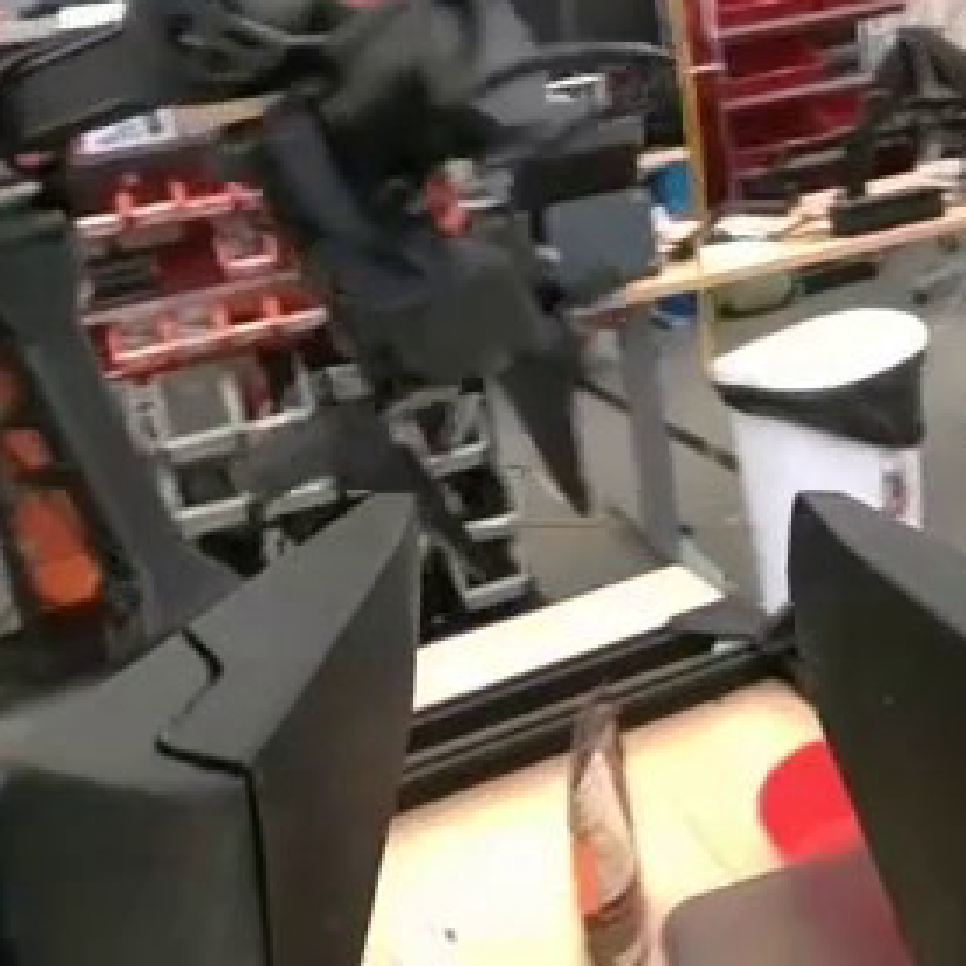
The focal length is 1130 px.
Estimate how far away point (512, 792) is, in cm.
67.5
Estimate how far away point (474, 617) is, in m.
2.404
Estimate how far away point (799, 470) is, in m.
2.224
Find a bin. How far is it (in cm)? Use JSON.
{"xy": [817, 386], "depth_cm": 215.5}
